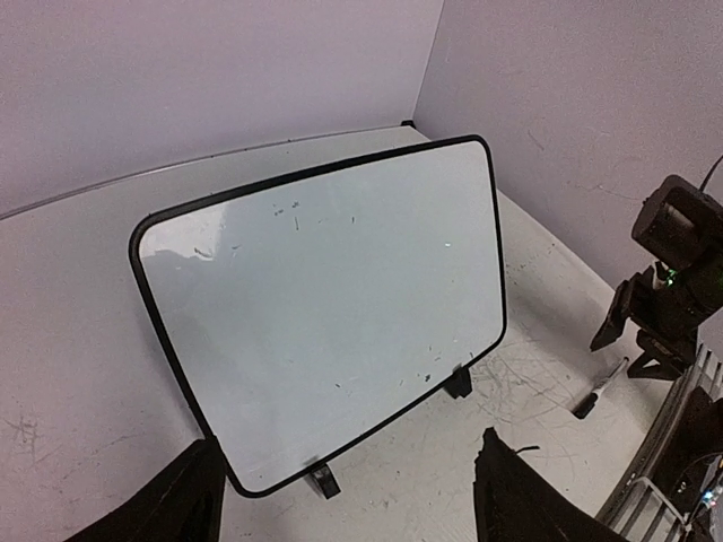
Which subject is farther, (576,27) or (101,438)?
(576,27)

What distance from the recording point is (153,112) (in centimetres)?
51.9

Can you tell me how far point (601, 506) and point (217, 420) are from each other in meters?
0.367

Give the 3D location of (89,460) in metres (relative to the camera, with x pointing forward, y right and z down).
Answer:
(0.244, -0.221, 0.166)

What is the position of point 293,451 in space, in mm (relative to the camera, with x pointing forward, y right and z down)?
(251, -42, 134)

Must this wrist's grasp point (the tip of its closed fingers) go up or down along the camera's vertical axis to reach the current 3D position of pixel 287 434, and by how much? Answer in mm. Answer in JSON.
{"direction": "down", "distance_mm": 66}

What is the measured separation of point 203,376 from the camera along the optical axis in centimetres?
21.0

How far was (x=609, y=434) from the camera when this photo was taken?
13.18 inches

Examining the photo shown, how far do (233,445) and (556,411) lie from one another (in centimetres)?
32.5

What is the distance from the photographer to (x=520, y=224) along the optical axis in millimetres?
597

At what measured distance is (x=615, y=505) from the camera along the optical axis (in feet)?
0.885

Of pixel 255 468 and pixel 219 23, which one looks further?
pixel 219 23

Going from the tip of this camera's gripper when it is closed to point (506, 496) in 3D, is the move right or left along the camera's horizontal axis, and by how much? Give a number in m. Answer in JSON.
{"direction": "right", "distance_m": 0.036}

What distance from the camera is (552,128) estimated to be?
56.5cm

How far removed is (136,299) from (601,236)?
674 mm

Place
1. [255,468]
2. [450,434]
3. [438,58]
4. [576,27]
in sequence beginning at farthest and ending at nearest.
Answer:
[438,58]
[576,27]
[450,434]
[255,468]

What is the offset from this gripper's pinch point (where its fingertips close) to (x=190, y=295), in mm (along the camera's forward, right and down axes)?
(107, -90, -34)

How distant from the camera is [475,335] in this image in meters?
0.347

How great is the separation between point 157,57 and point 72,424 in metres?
0.495

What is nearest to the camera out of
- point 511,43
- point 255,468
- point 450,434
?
point 255,468

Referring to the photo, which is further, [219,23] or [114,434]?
[219,23]

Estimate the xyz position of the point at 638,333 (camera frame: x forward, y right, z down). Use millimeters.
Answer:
(300, 280, 68)

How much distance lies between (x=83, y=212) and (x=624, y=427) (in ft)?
2.480

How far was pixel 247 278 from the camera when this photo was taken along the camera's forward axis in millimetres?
219

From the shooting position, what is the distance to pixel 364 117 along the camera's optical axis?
2.519ft

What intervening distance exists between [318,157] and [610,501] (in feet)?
2.100

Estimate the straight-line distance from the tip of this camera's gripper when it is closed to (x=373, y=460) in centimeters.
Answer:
23.4
